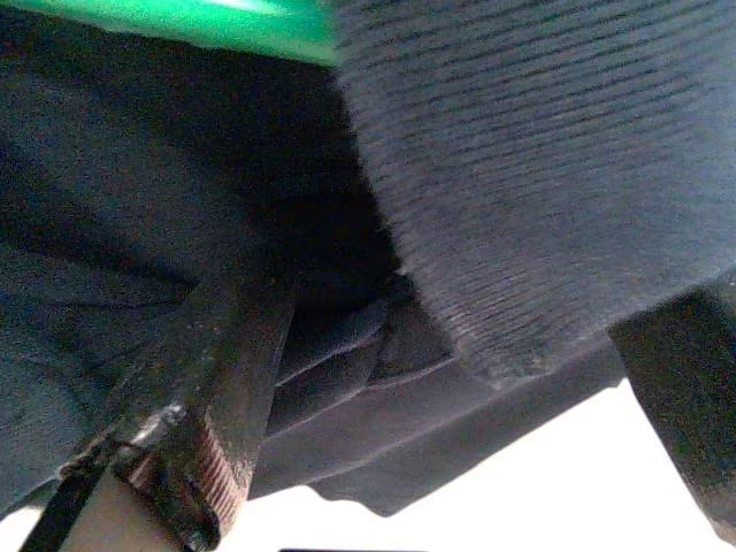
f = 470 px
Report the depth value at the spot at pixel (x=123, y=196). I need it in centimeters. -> roughly 8.9 cm
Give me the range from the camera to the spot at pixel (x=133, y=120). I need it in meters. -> roughly 0.084 m
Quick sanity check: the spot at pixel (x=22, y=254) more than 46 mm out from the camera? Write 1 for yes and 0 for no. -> 1
